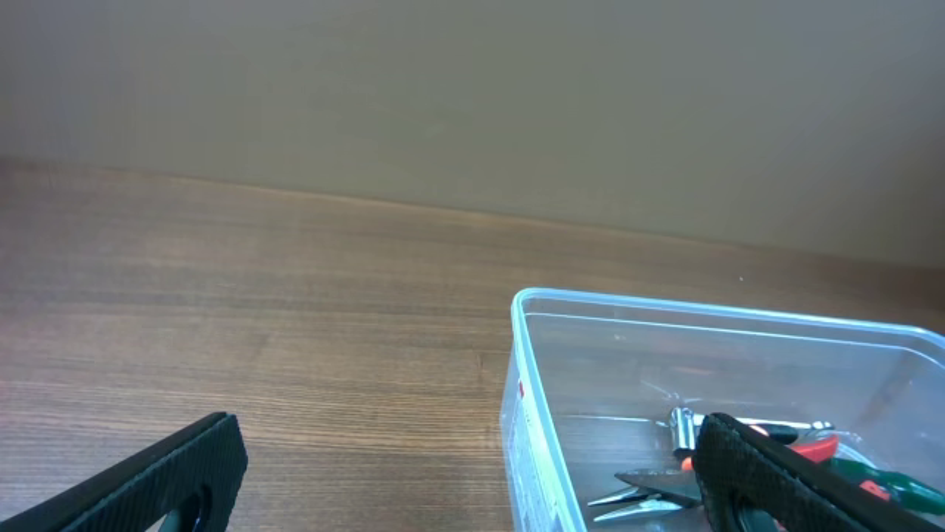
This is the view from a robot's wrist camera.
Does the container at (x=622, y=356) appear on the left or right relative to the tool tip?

right

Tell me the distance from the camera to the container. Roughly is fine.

319 millimeters

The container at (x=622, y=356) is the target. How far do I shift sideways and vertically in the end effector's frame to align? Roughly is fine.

100 millimeters right / 122 millimeters down

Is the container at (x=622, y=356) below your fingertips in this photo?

no

